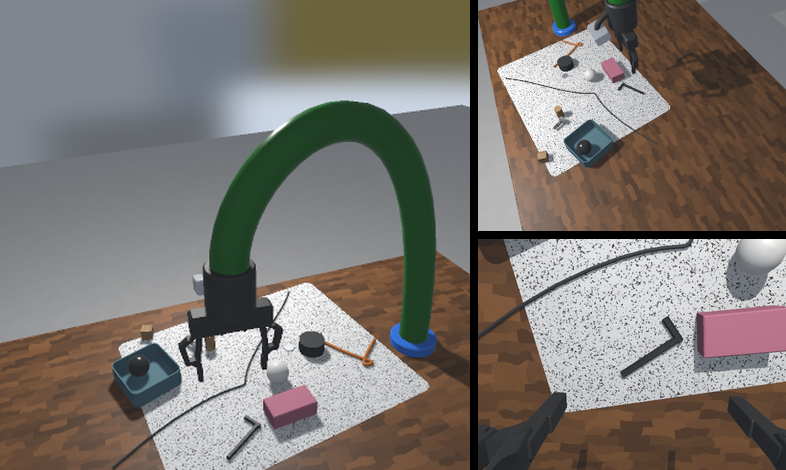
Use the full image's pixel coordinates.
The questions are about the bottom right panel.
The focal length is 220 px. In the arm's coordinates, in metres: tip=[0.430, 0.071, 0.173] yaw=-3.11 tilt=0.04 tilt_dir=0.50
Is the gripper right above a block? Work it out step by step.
Block: at (741, 331)
Going straight down, the gripper lands at: (644, 343)
Gap right in the image ≈ 0.097 m
Gap up in the image ≈ 0.023 m
Image right, in the arm's axes = (cos(yaw), sin(yaw)) = (cos(-3.11), sin(-3.11)) = (-1.000, -0.032)
Image up, in the arm's axes = (-sin(yaw), cos(yaw)) = (0.032, -1.000)
Move = gap right × image right + gap up × image up = 0.097 × (-1.000, -0.032) + 0.023 × (0.032, -1.000) = (-0.096, -0.026) m
New position = tip + move = (0.430, 0.071) + (-0.096, -0.026) = (0.334, 0.045) m
Length of the move = √((-0.096)² + (-0.026)²) = 0.099 m
Lined up (within 0.02 m)? 0.099 ≥ 0.02, so no
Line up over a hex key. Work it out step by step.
Hex key: at (657, 350)
Going straight down, the gripper lands at: (644, 343)
Gap right in the image ≈ 0.015 m
Gap up in the image ≈ -0.005 m
Image right, in the arm's axes = (cos(yaw), sin(yaw)) = (cos(-3.11), sin(-3.11)) = (-1.000, -0.032)
Image up, in the arm's axes = (-sin(yaw), cos(yaw)) = (0.032, -1.000)
Move = gap right × image right + gap up × image up = 0.015 × (-1.000, -0.032) + (-0.005) × (0.032, -1.000) = (-0.015, 0.005) m
New position = tip + move = (0.430, 0.071) + (-0.015, 0.005) = (0.415, 0.076) m
Length of the move = √((-0.015)² + 0.005²) = 0.016 m
Lined up before moving (within 0.02 m)? 0.016 < 0.02, so yes
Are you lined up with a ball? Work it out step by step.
Ball: at (759, 254)
Going straight down, the gripper lands at: (644, 343)
Gap right in the image ≈ 0.097 m
Gap up in the image ≈ 0.093 m
Image right, in the arm's axes = (cos(yaw), sin(yaw)) = (cos(-3.11), sin(-3.11)) = (-1.000, -0.032)
Image up, in the arm's axes = (-sin(yaw), cos(yaw)) = (0.032, -1.000)
Move = gap right × image right + gap up × image up = 0.097 × (-1.000, -0.032) + 0.093 × (0.032, -1.000) = (-0.094, -0.096) m
New position = tip + move = (0.430, 0.071) + (-0.094, -0.096) = (0.336, -0.025) m
Length of the move = √((-0.094)² + (-0.096)²) = 0.134 m
Lined up (within 0.02 m)? 0.134 ≥ 0.02, so no
